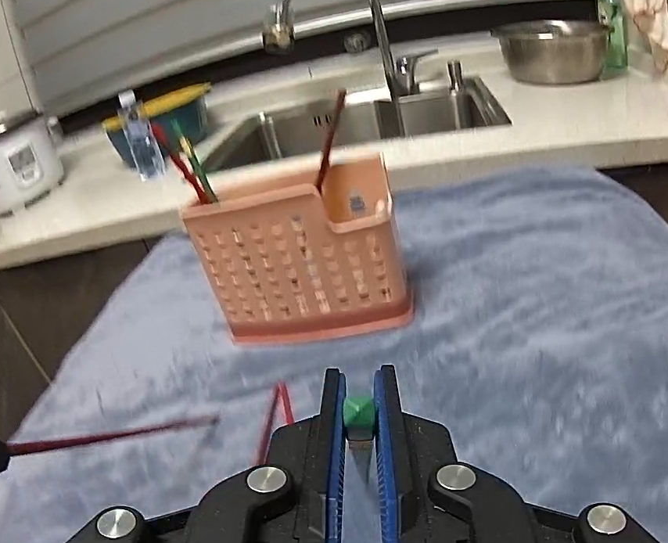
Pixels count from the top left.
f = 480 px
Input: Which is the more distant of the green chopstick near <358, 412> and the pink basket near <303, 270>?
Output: pink basket
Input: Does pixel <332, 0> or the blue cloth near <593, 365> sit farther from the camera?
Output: pixel <332, 0>
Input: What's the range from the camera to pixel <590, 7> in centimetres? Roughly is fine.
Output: 99
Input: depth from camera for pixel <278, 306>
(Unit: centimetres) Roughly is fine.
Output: 45
